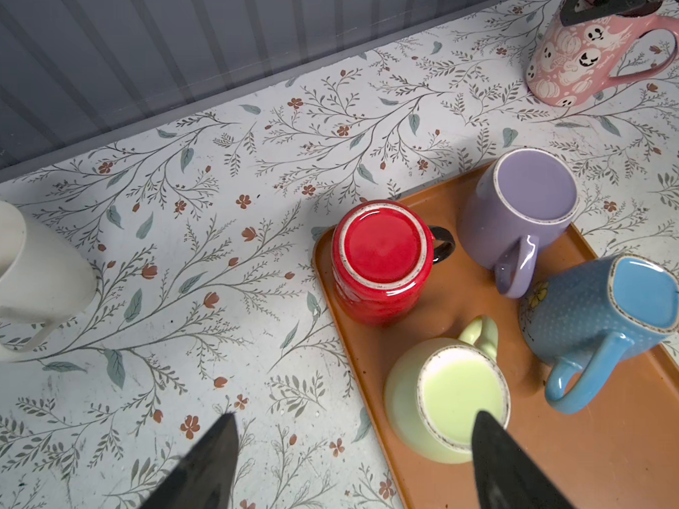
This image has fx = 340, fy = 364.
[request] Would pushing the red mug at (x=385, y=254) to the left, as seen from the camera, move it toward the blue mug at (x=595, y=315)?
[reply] No
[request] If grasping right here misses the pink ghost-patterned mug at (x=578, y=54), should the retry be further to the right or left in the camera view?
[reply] Right
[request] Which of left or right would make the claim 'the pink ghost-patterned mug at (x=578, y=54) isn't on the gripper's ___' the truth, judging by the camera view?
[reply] Left
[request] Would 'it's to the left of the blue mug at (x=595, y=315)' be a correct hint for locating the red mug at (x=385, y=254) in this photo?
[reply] Yes
